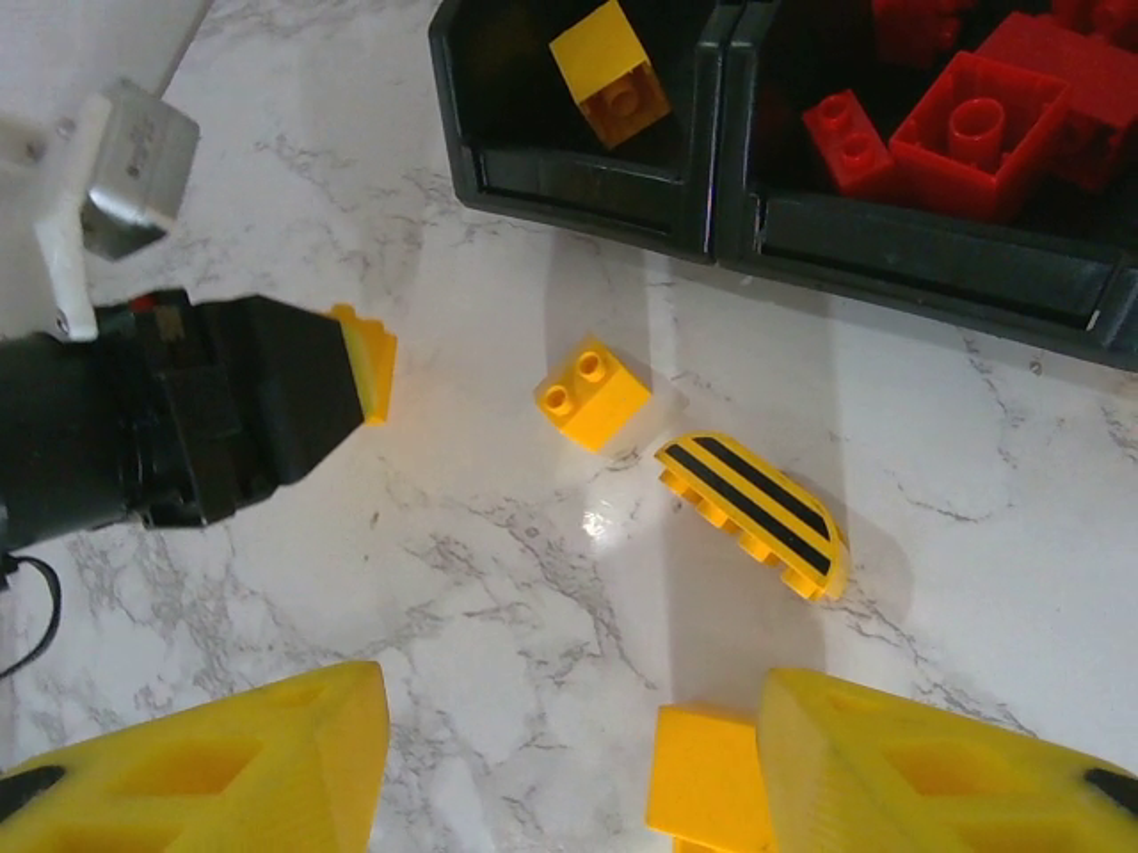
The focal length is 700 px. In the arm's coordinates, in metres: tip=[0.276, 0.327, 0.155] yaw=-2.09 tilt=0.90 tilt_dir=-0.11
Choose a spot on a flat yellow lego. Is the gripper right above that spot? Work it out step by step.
Flat yellow lego: at (708, 782)
Where the gripper would land: (782, 702)
Gap right in the picture ≈ -0.015 m
Gap up in the picture ≈ -0.019 m
Picture right, in the arm's axes = (cos(yaw), sin(yaw)) = (cos(-2.09), sin(-2.09)) = (-0.496, -0.868)
Picture up, in the arm's axes = (-sin(yaw), cos(yaw)) = (0.868, -0.496)
Move = gap right × picture right + gap up × picture up = -0.015 × (-0.496, -0.868) + (-0.019) × (0.868, -0.496) = (-0.009, 0.022) m
Target = tip + move = (0.276, 0.327) + (-0.009, 0.022) = (0.267, 0.349) m
Length of the move = √((-0.009)² + 0.022²) = 0.024 m
Lined up (within 0.02 m)? 0.024 ≥ 0.02, so no
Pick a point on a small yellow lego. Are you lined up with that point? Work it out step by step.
Small yellow lego: at (596, 393)
Where the gripper would land: (782, 702)
Gap right in the picture ≈ -0.044 m
Gap up in the picture ≈ 0.098 m
Picture right, in the arm's axes = (cos(yaw), sin(yaw)) = (cos(-2.09), sin(-2.09)) = (-0.496, -0.868)
Picture up, in the arm's axes = (-sin(yaw), cos(yaw)) = (0.868, -0.496)
Move = gap right × picture right + gap up × picture up = -0.044 × (-0.496, -0.868) + 0.098 × (0.868, -0.496) = (0.107, -0.010) m
Target = tip + move = (0.276, 0.327) + (0.107, -0.010) = (0.383, 0.317) m
Length of the move = √(0.107² + (-0.010)²) = 0.107 m
Lined up (within 0.02 m)? 0.107 ≥ 0.02, so no
